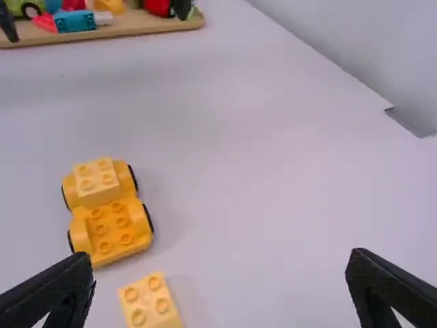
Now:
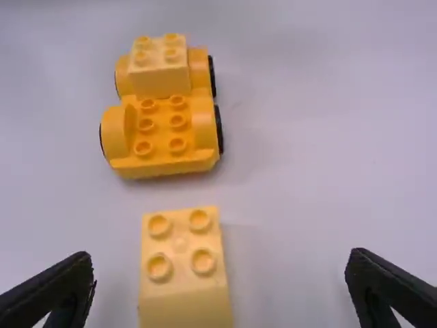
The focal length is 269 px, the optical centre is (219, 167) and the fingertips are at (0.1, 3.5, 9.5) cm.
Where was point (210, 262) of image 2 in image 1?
[166, 304]
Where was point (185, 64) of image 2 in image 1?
[117, 182]
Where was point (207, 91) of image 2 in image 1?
[133, 192]
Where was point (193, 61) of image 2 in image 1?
[119, 172]
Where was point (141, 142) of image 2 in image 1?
[102, 243]
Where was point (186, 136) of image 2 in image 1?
[130, 230]
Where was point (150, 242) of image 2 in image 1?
[128, 305]
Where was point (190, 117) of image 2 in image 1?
[130, 218]
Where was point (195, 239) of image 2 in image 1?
[155, 294]
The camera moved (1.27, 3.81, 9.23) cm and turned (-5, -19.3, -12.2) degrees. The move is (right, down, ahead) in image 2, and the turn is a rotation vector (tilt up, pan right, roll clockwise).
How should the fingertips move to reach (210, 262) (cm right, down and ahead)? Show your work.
Same point in image 1: (166, 304)
Lens distortion: small
Without the rotation = (166, 304) rotated by (5, 19.3, 12.2) degrees = (233, 269)
Parallax in x = 233 - 210 = 23 px
Pixels from centre = 233 - 219 = 14 px
Depth = (focal length × move right - pixels from centre × move ahead) / parallax = (269 × 1.27 - 14 × 9.23) / 23 = (341.63 - 129.22) / 23 = 212.41 / 23 = 9.2 cm
Right of the camera = (x - centre x) × depth / focal length = (210 - 219) × 9.2 / 269 = -0.3 cm
Down from the camera = (y - centre y) × depth / focal length = (262 - 167) × 9.2 / 269 = 3.2 cm
Offset = (right, down, depth) - fingertips = (-0.3, 3.2, 9.2) - (0.1, 3.5, 9.5) = (-0.4, -0.3, -0.3) cm
Between the fingers? yes
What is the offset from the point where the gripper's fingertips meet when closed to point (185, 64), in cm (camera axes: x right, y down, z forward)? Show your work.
Same point in image 1: (117, 182)
Lens distortion: small
Without the rotation = (117, 182) rotated by (5, 19.3, 12.2) degrees = (213, 147)
Parallax in y = 147 - 64 = 83 px
Pixels from centre = 147 - 167 = -20 px
Depth = (focal length × move down - pixels from centre × move ahead) / parallax = (269 × 3.81 - (-20) × 9.23) / 83 = (1024.89 - (-184.6)) / 83 = 1209.49 / 83 = 14.6 cm
Right of the camera = (x - centre x) × depth / focal length = (185 - 219) × 14.6 / 269 = -1.8 cm
Down from the camera = (y - centre y) × depth / focal length = (64 - 167) × 14.6 / 269 = -5.6 cm
Offset = (right, down, depth) - fingertips = (-1.8, -5.6, 14.6) - (0.1, 3.5, 9.5) = (-1.9, -9.1, 5.1) cm
Between the fingers? no
